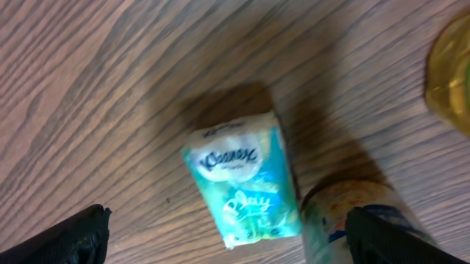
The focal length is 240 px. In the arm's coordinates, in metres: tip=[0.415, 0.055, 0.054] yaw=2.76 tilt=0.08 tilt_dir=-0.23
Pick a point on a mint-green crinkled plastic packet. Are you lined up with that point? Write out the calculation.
Mint-green crinkled plastic packet: pixel (233, 151)
Where the gripper would land: (238, 171)
Offset right in the picture ≈ -0.002 m
Offset up in the picture ≈ 0.011 m
Picture right, in the arm's axes = (cos(yaw), sin(yaw)) = (cos(2.76), sin(2.76)) = (-0.928, 0.372)
Picture up, in the arm's axes = (-sin(yaw), cos(yaw)) = (-0.372, -0.928)
Move = offset right × picture right + offset up × picture up = -0.002 × (-0.928, 0.372) + 0.011 × (-0.372, -0.928) = (-0.002, -0.011) m
Goal = tip + move = (0.415, 0.055) + (-0.002, -0.011) = (0.413, 0.044) m
Distance to move = √((-0.002)² + (-0.011)²) = 0.011 m
Lined up (within 0.02 m)? 0.011 < 0.02, so yes
